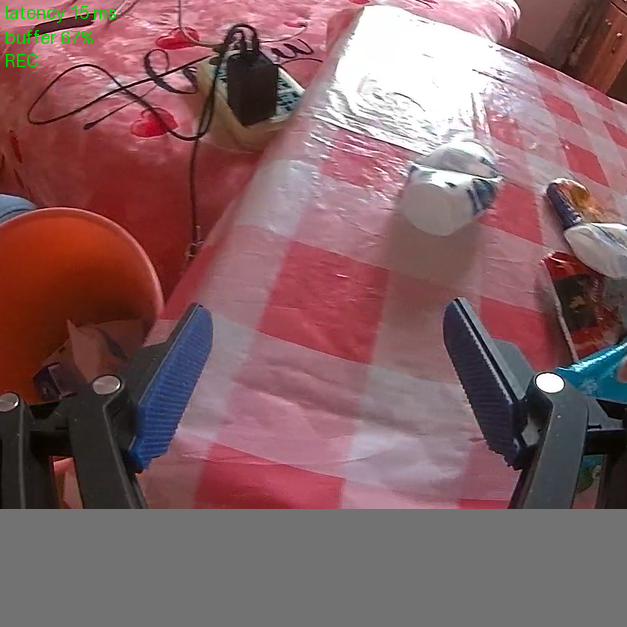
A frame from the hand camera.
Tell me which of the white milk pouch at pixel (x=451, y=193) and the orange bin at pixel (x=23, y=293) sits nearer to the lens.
The white milk pouch is closer.
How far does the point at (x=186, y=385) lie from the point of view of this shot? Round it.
Its depth is about 0.10 m.
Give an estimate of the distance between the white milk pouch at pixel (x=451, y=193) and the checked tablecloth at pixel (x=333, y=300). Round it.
About 0.09 m.
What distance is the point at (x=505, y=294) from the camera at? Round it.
The depth is 0.21 m.
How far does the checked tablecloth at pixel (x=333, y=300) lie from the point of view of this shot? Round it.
About 0.19 m.
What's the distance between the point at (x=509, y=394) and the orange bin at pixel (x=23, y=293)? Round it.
Straight line: 0.39 m.
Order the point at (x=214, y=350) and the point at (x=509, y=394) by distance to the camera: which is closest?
The point at (x=509, y=394), by the look of it.
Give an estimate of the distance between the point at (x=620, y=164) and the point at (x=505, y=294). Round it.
Roughly 0.30 m in a straight line.
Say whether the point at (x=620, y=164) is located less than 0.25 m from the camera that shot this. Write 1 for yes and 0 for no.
0
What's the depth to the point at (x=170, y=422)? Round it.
It's about 0.08 m away.
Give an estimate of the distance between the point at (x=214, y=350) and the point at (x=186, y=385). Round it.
Just about 0.07 m.
